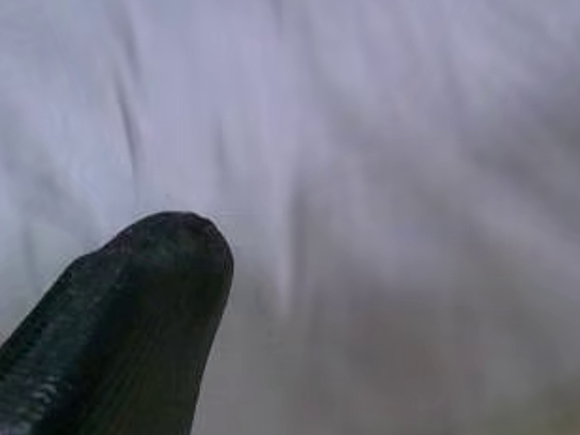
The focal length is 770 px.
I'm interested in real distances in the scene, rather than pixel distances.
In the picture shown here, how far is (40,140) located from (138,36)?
0.084m

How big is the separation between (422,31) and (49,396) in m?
0.361

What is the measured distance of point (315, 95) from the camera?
0.405 metres

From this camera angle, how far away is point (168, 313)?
85mm

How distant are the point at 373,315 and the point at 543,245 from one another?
0.103m

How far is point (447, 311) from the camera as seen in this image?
42.8 centimetres

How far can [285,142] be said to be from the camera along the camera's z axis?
40.7 centimetres

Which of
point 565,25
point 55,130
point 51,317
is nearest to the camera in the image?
point 51,317

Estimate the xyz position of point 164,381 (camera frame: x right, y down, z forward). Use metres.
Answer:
(-0.013, 0.017, 0.083)

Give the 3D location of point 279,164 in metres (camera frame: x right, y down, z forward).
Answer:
(-0.005, -0.028, 0.406)

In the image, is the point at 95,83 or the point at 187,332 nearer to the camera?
the point at 187,332

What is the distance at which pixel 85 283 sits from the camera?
80mm

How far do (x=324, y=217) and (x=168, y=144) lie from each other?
94 mm

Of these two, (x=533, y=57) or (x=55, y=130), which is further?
(x=55, y=130)

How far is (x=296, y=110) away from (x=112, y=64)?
12.7 centimetres

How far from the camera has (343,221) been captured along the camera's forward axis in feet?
1.338

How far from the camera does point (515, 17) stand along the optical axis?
383 mm

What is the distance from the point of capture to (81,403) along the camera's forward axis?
0.066 m

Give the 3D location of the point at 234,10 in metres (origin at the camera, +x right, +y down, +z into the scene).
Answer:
(-0.032, -0.123, 0.453)

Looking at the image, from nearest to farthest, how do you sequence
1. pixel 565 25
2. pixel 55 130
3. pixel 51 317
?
pixel 51 317
pixel 565 25
pixel 55 130

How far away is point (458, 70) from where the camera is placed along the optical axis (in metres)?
0.388

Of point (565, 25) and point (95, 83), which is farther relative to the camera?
point (95, 83)

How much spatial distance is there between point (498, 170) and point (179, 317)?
0.333 m
